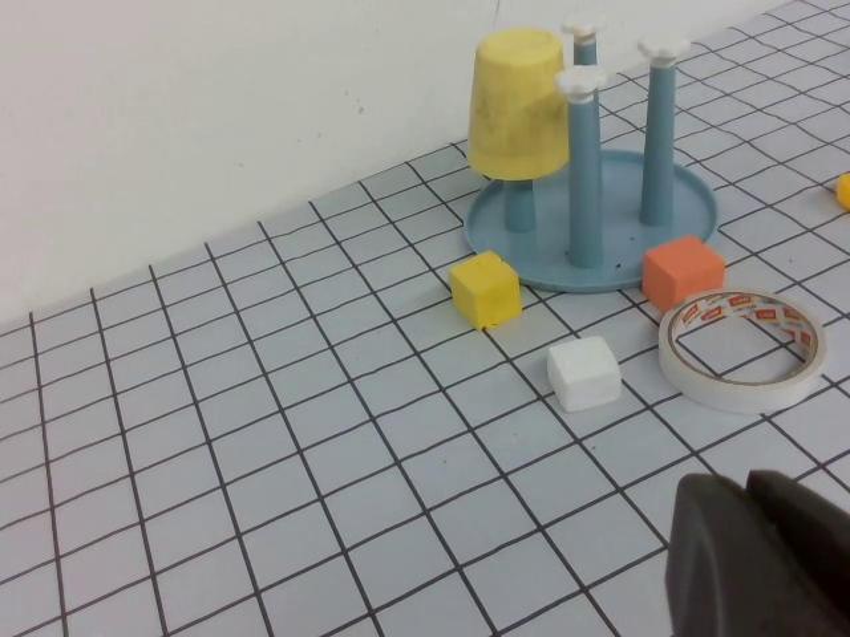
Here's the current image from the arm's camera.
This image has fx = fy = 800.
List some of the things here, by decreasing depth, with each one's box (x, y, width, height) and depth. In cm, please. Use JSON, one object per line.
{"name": "yellow object", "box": [469, 29, 99, 151], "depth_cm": 53.6}
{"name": "yellow object", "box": [449, 251, 73, 79], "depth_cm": 52.5}
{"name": "white tape roll", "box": [659, 289, 167, 125], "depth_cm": 51.3}
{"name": "orange cube", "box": [643, 236, 82, 76], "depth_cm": 51.1}
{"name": "white cube", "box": [547, 337, 75, 76], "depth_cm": 46.2}

